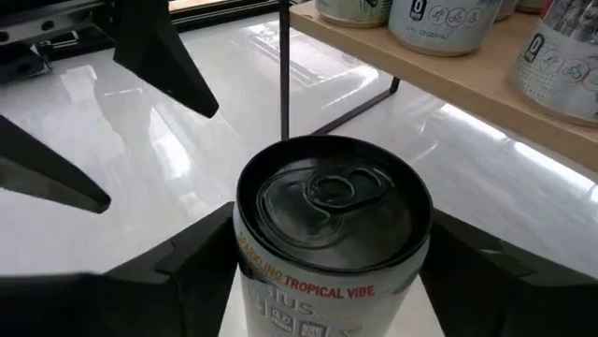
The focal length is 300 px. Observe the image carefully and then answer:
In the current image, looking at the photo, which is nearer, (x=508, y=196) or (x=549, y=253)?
(x=549, y=253)

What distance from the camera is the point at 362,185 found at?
0.306 ft

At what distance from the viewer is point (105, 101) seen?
0.397 metres

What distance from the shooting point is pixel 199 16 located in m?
0.585

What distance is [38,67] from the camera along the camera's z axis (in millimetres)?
434

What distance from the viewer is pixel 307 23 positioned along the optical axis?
22.2 centimetres

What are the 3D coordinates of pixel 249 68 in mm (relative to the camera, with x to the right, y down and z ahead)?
(-73, -151, 458)

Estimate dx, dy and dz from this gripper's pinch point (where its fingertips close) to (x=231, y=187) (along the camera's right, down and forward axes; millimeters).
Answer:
(-75, 0, 185)

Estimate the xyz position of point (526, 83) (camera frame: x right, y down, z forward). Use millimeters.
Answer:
(109, -40, 143)

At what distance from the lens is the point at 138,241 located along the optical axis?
0.826ft

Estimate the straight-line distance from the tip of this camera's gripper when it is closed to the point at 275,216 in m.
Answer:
0.031

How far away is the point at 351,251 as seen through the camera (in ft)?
0.252

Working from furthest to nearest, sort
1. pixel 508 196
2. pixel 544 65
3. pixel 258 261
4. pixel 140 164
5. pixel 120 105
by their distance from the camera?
pixel 120 105 → pixel 140 164 → pixel 508 196 → pixel 544 65 → pixel 258 261

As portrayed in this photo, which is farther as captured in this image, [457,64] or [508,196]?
[508,196]

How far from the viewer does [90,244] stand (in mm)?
250

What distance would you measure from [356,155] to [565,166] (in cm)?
33.7

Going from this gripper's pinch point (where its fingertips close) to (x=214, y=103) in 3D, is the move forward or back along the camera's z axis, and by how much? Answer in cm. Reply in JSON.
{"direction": "forward", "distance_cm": 7.2}

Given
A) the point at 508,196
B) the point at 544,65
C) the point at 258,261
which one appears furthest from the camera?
the point at 508,196

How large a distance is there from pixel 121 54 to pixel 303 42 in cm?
39.0

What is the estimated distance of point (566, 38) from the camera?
0.398 feet

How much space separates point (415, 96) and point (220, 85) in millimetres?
269

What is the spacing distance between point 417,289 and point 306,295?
0.606ft

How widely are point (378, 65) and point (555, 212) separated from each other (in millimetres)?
227

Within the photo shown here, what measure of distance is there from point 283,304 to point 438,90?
0.147m

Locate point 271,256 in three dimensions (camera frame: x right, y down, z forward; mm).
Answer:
(-6, 21, 73)

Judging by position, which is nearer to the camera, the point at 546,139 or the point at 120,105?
the point at 546,139

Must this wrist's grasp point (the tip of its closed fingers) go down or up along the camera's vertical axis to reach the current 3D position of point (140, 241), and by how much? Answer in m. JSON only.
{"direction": "down", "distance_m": 0.043}
